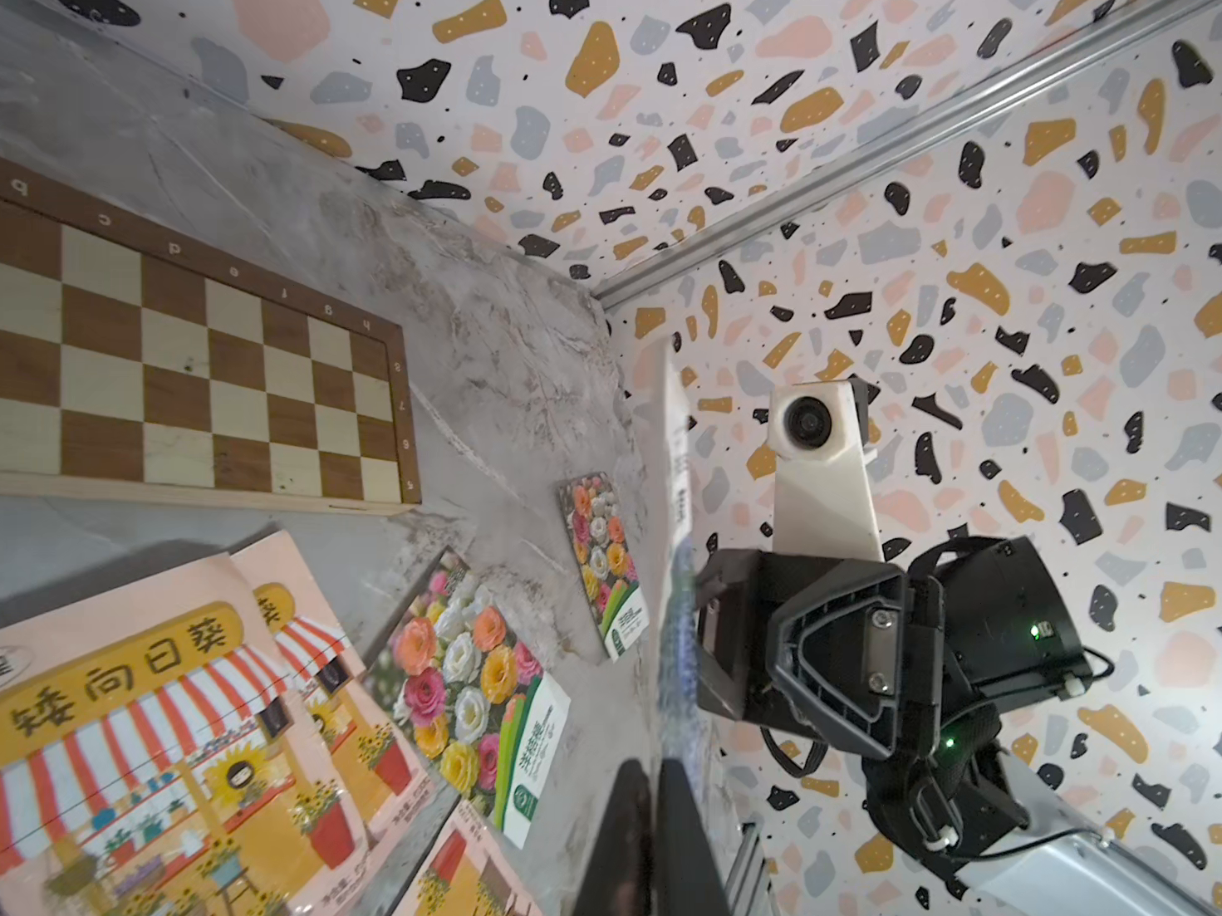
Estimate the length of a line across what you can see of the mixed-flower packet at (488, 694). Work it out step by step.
True span ≈ 11.2 cm
Edge pixels: (420, 751), (534, 656)
Span in pixels = √((534 − 420)² + (751 − 656)²) = 148 px
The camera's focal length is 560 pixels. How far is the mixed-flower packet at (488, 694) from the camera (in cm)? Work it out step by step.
Depth = focal length × true span / span in pixels = 560 × 11.2 / 148 = 42.4 cm
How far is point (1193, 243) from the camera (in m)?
0.618
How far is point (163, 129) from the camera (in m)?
0.306
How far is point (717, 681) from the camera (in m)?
0.217
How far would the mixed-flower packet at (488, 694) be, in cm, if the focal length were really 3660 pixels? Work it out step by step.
Depth = focal length × true span / span in pixels = 3660 × 11.2 / 148 = 277.0 cm
